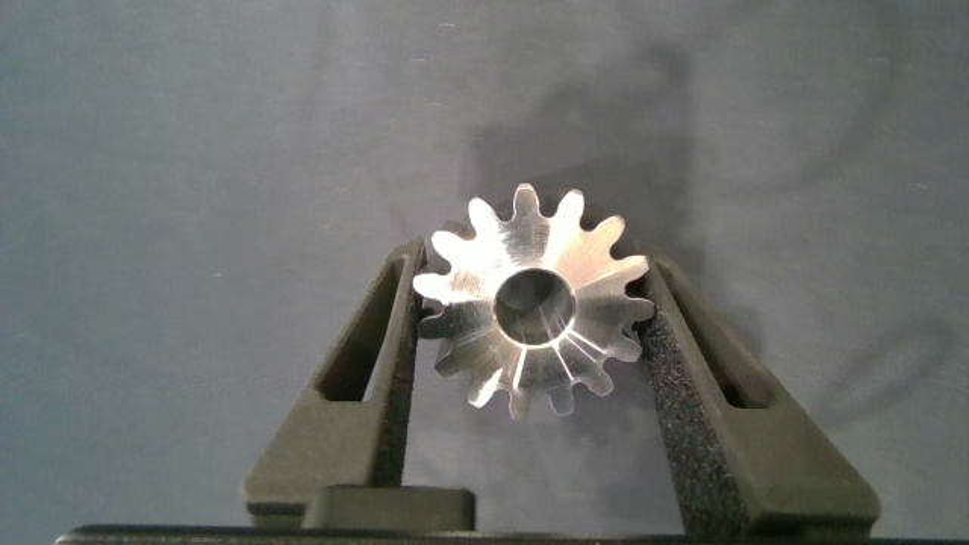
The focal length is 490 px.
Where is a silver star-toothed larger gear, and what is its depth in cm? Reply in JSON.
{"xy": [520, 350], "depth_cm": 10.3}
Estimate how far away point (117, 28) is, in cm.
15.2
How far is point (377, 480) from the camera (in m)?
0.069
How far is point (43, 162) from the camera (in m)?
0.168
